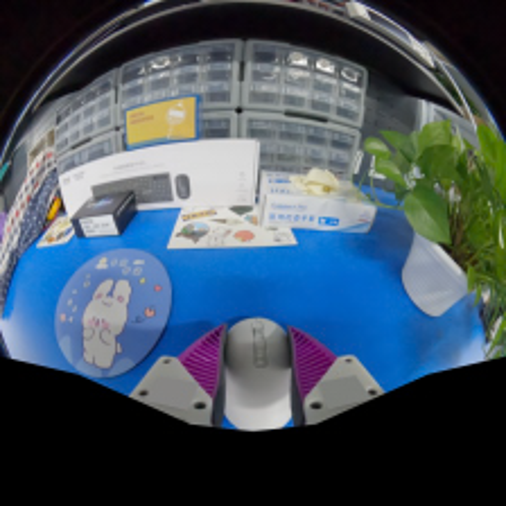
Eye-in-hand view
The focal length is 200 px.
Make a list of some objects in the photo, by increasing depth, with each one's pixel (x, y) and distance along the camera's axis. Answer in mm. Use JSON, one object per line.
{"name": "round blue mouse pad", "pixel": [116, 306], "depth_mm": 201}
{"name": "yellow box", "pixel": [177, 118], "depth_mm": 269}
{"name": "small black box", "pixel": [109, 213], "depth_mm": 282}
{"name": "clear plastic drawer cabinet", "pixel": [215, 125], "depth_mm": 336}
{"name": "white keyboard box", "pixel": [204, 172], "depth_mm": 343}
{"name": "white sticker sheet", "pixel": [238, 227], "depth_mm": 344}
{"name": "clear plastic drawer cabinet", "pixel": [297, 145], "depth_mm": 382}

